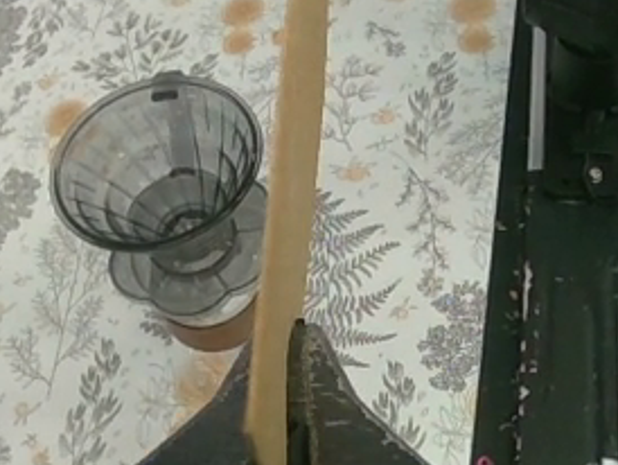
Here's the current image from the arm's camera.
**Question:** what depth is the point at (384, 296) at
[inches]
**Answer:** 24 inches

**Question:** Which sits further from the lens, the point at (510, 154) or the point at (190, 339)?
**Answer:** The point at (510, 154)

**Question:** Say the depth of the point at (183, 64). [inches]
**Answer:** 30 inches

